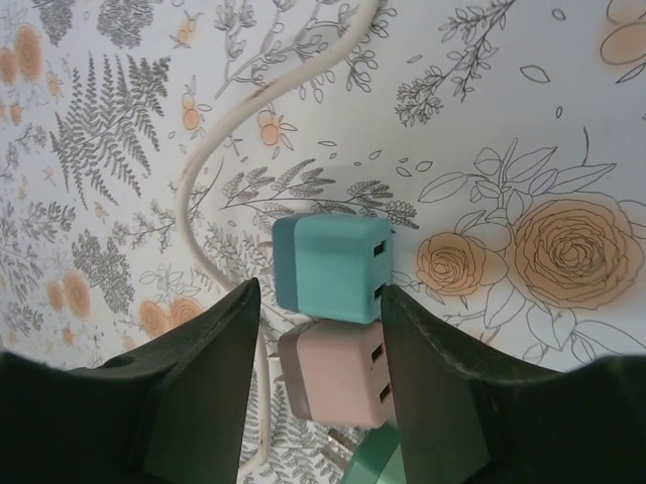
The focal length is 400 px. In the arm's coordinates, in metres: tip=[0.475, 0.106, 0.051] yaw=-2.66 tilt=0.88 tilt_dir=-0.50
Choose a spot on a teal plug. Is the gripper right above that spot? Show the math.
Teal plug: pixel (333, 259)
Where the gripper would land: (332, 286)
Gap right in the image ~ 0.000 m
Gap up in the image ~ 0.011 m
Image right, in the arm's axes = (cos(yaw), sin(yaw)) = (cos(-2.66), sin(-2.66)) = (-0.886, -0.463)
Image up, in the arm's axes = (-sin(yaw), cos(yaw)) = (0.463, -0.886)
Move = gap right * image right + gap up * image up = 0.000 * (-0.886, -0.463) + 0.011 * (0.463, -0.886) = (0.005, -0.010) m
Target = tip + move = (0.475, 0.106) + (0.005, -0.010) = (0.480, 0.096) m
Distance to move = sqrt(0.005**2 + (-0.010)**2) = 0.011 m
Lined up (within 0.02 m)? 0.011 < 0.02, so yes
